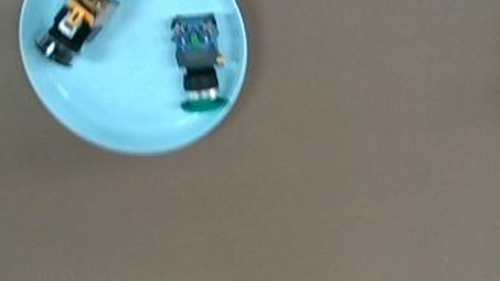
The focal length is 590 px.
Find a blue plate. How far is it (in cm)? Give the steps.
Pixel: (118, 98)
Edges: (19, 41), (246, 41)
Apparent size = 246 - 19 = 227 px
Real size ≈ 18.6 cm
Depth = focal length * real size / apparent size = 590 * 18.6 / 227 = 48.3 cm
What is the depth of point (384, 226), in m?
0.570
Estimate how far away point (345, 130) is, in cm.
53.2
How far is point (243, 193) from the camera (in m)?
0.555
